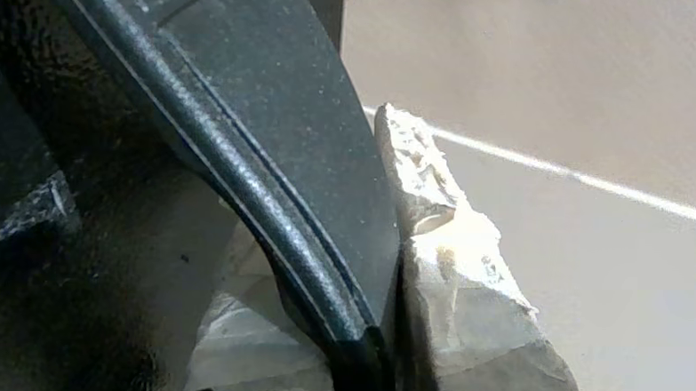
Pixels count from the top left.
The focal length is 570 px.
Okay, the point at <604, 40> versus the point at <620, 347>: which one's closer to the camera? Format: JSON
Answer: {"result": "point at <604, 40>"}
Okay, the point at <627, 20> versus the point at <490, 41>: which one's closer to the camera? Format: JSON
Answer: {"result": "point at <627, 20>"}
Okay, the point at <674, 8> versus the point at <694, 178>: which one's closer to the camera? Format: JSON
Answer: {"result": "point at <674, 8>"}
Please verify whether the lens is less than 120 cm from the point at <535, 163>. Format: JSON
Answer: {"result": true}
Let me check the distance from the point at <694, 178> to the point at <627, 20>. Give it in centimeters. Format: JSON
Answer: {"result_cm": 19.2}
